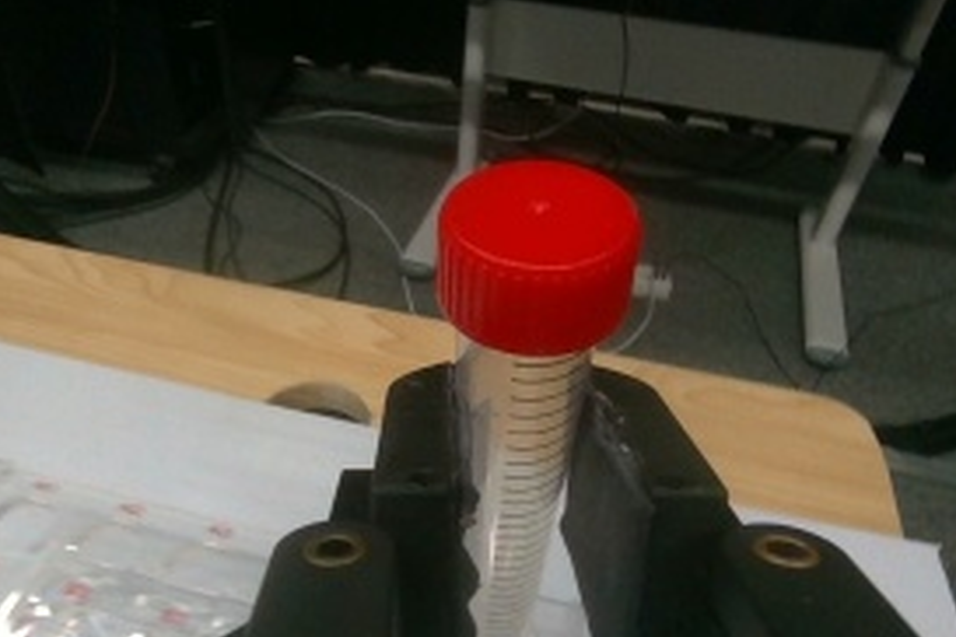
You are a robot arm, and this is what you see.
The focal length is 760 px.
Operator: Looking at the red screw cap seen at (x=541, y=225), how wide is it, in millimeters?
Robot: 18
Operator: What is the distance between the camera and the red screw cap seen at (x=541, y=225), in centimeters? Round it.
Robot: 7
